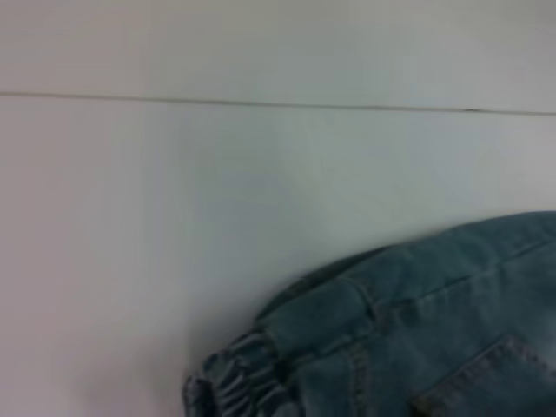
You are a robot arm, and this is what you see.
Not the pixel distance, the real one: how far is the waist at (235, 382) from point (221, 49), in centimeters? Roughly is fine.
28 centimeters.
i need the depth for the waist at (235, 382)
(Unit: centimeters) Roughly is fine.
26 centimeters.
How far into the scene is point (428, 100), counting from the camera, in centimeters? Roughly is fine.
52 centimeters.
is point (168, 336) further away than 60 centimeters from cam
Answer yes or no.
No.
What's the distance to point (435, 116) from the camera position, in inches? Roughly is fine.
20 inches.
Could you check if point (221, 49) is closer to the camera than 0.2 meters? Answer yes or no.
No.
